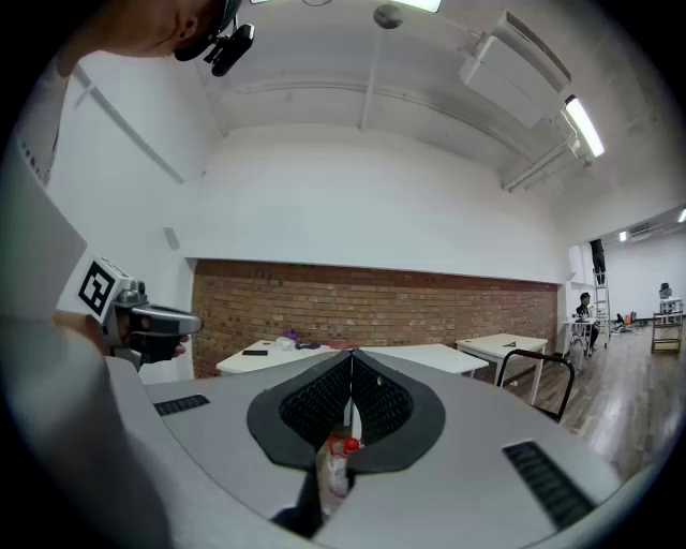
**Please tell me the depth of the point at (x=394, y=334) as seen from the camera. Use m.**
1.35

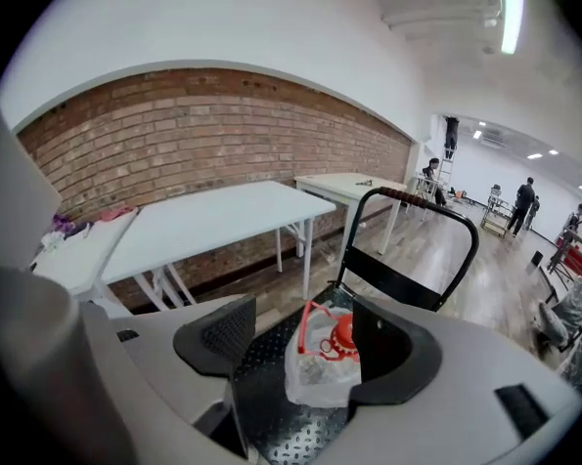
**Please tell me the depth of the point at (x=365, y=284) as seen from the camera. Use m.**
1.09

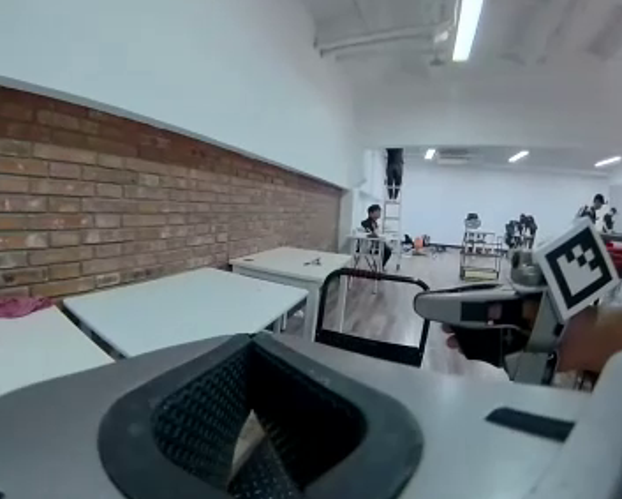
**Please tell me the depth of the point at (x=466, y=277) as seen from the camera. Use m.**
4.37

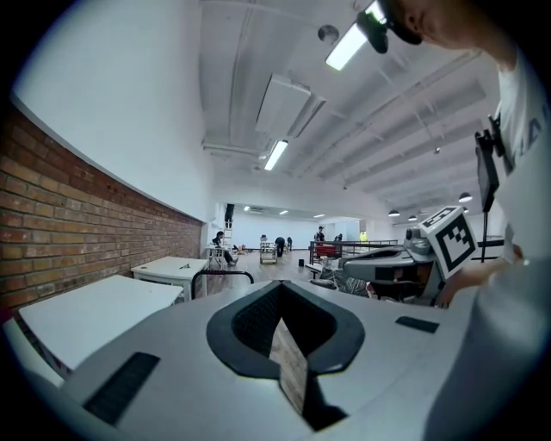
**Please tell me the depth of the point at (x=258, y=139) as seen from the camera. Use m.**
2.63

